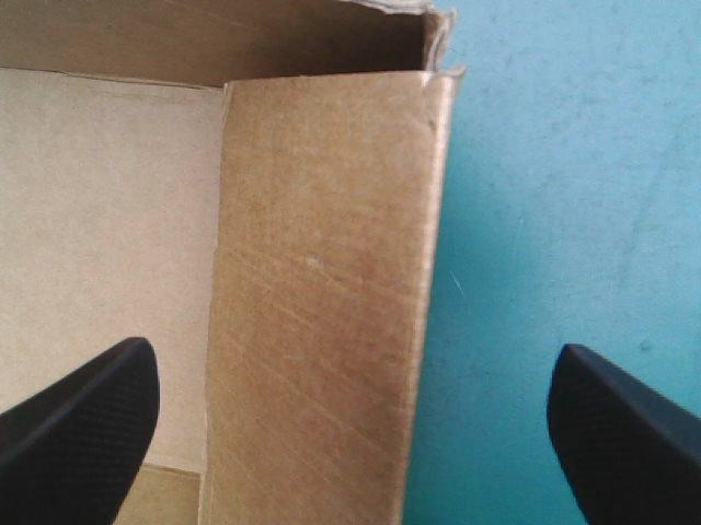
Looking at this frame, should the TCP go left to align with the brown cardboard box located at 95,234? Yes.
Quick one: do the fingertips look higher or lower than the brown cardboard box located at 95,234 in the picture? Lower.
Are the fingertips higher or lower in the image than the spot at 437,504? Higher.
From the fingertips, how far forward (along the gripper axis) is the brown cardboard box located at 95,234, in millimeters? 129 millimeters.
